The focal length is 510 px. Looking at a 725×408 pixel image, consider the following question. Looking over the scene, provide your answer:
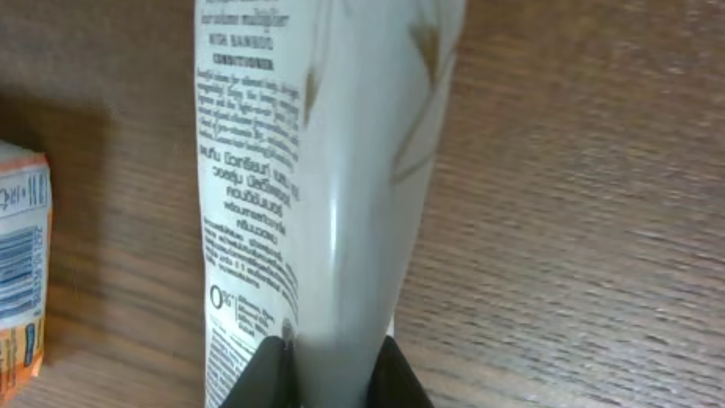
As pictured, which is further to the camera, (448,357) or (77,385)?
(77,385)

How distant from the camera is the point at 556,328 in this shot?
129 millimetres

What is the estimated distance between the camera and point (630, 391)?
0.13 metres

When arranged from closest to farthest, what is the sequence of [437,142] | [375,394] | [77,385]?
[375,394]
[437,142]
[77,385]

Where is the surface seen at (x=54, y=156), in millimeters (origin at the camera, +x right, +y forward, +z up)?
(-85, 132, 13)

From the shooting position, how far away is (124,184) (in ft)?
0.43

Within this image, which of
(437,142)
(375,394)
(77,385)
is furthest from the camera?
(77,385)

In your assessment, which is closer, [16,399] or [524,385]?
[524,385]

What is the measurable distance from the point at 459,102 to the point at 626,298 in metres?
0.06

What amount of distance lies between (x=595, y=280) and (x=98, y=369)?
143 mm

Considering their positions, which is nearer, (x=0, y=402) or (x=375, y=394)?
(x=375, y=394)

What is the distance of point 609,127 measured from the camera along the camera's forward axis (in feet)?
0.37

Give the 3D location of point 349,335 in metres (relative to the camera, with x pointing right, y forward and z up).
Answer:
(-0.002, 0.088, -0.022)

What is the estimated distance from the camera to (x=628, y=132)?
0.374 feet

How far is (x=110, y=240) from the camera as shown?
13.8cm

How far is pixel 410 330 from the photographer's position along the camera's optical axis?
135 mm

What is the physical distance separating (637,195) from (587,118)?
21 mm

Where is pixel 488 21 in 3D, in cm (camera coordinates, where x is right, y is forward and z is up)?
(2.7, 11.0, 3.9)

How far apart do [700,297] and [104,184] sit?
15.0 cm

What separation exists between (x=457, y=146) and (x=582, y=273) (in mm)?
42

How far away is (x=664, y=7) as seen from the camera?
10.5 cm

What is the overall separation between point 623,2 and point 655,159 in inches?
1.34

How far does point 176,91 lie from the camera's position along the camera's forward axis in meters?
0.12
